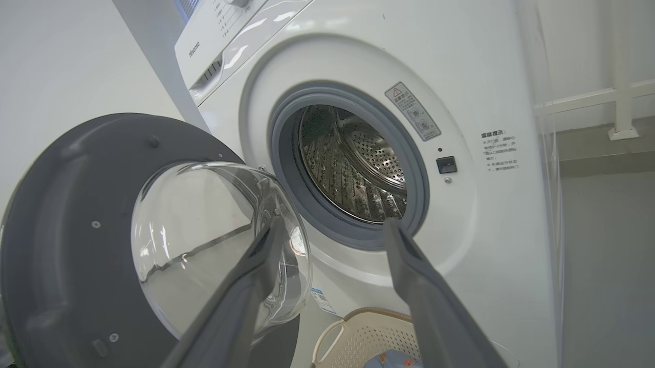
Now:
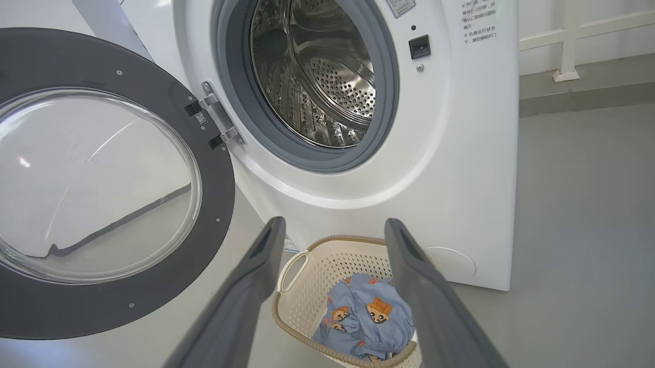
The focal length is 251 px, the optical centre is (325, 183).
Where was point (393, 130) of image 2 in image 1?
[426, 223]
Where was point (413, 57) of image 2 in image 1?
[441, 172]
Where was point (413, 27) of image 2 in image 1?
[440, 149]
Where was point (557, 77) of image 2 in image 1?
[612, 136]
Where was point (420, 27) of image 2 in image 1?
[446, 150]
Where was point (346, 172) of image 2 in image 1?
[382, 250]
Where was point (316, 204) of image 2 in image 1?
[353, 275]
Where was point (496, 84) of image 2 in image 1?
[522, 206]
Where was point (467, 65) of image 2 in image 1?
[492, 187]
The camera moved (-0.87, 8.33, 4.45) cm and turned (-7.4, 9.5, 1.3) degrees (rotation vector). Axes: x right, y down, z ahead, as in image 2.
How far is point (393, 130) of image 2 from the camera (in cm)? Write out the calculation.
In image 1: (426, 223)
Lens distortion: small
Without the rotation = (426, 223) rotated by (7.4, -9.5, -1.3) degrees = (380, 187)
Shift in y = 187 - 130 = 57 px
Pixels from centre = 187 - 183 = 4 px
Depth = (focal length * move down - pixels from centre * move ahead) / shift = (251 * 8.33 - 4 * 4.45) / 57 = (2090.83 - 17.8) / 57 = 2073.03 / 57 = 36.4 cm
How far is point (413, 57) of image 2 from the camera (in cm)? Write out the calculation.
In image 1: (441, 172)
Lens distortion: small
Without the rotation = (441, 172) rotated by (7.4, -9.5, -1.3) degrees = (394, 139)
Shift in y = 139 - 57 = 82 px
Pixels from centre = 139 - 183 = -44 px
Depth = (focal length * move down - pixels from centre * move ahead) / shift = (251 * 8.33 - (-44) * 4.45) / 82 = (2090.83 - (-195.8)) / 82 = 2286.63 / 82 = 27.9 cm
